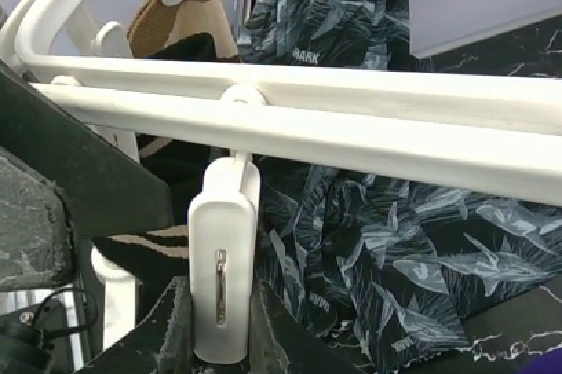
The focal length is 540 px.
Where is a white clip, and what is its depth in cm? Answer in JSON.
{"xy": [223, 215], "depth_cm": 12.0}
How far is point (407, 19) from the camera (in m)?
0.427
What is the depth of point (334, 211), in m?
0.487
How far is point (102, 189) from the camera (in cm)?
13.4
